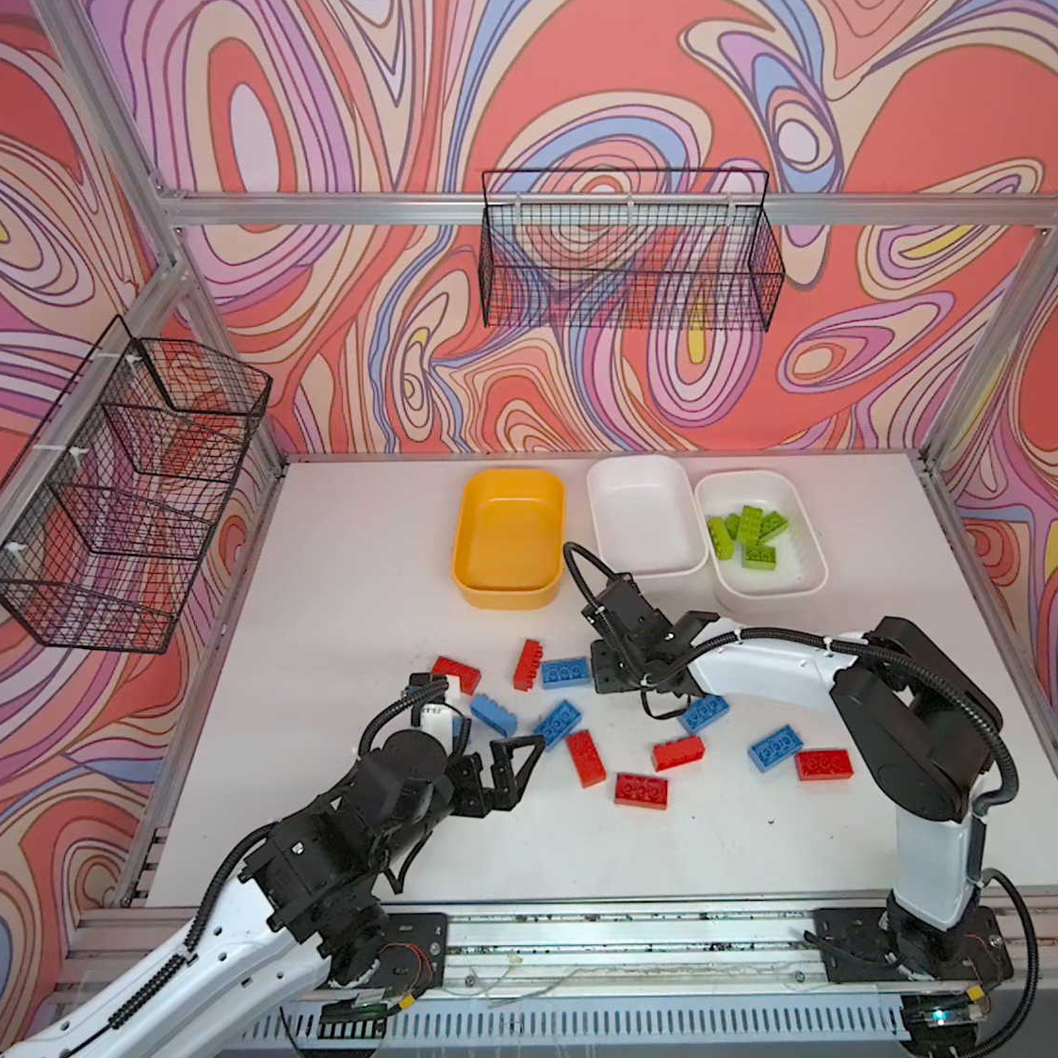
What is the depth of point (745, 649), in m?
0.627
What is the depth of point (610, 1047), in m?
0.700
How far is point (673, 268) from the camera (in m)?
1.037
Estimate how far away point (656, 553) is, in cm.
112.8
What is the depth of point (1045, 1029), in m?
0.703
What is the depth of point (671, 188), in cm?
94.7
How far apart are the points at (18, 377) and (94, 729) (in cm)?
40.5
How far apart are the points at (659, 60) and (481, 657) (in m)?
0.795
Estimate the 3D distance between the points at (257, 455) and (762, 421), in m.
0.906
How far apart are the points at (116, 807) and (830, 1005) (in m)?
0.848
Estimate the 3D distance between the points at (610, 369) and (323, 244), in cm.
47.6
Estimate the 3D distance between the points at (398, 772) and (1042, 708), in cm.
91.3
